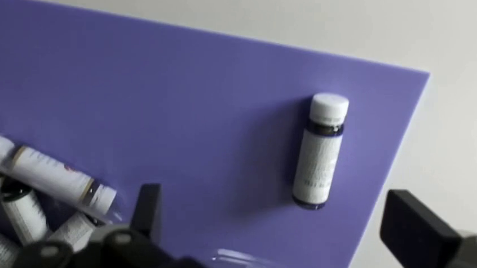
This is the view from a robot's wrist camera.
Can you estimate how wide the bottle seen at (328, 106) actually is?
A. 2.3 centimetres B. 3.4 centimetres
A.

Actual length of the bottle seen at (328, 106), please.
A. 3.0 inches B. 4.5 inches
A.

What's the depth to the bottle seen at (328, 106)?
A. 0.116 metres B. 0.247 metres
B.

